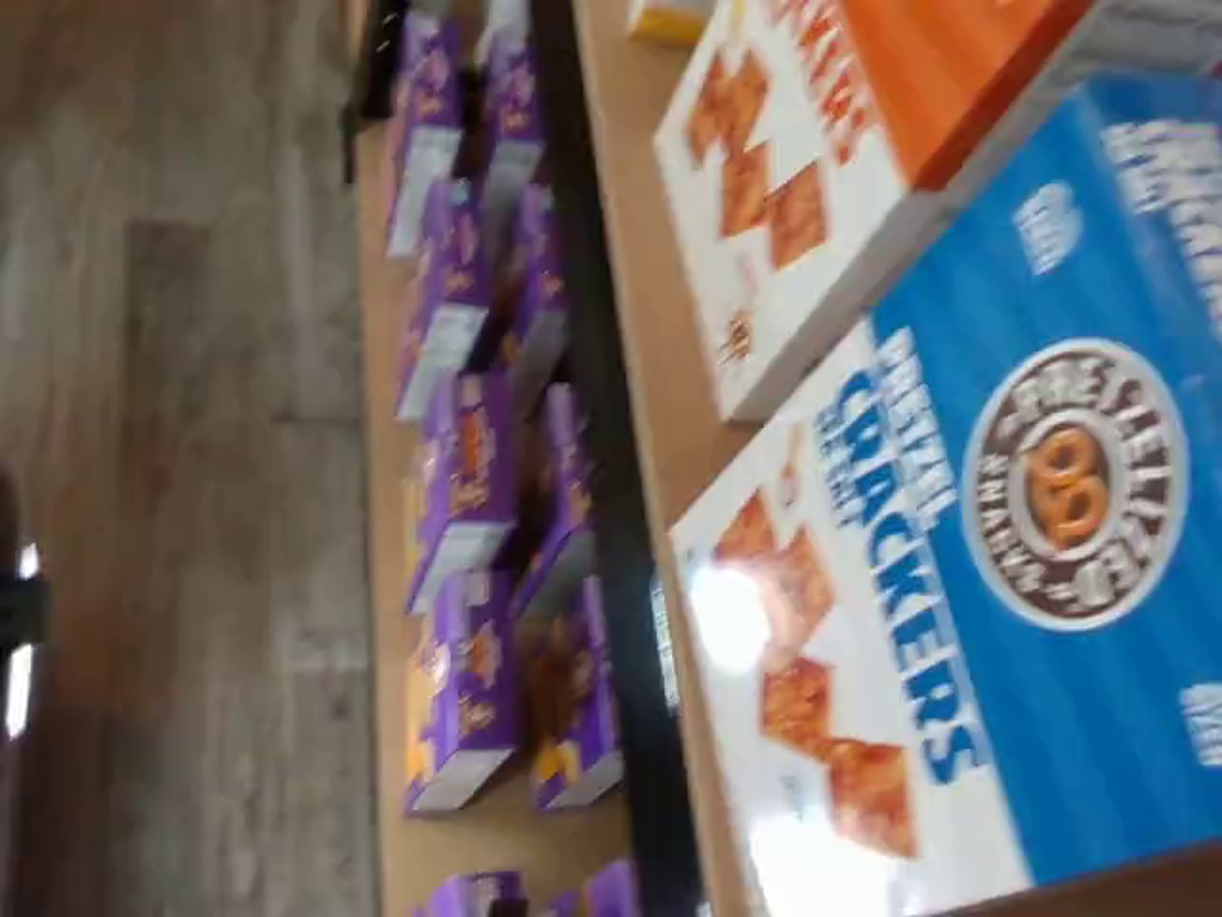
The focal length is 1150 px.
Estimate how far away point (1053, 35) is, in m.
0.285
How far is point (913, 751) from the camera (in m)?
0.272
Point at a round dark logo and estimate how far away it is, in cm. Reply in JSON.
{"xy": [1075, 469], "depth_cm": 22.8}
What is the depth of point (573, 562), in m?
0.975
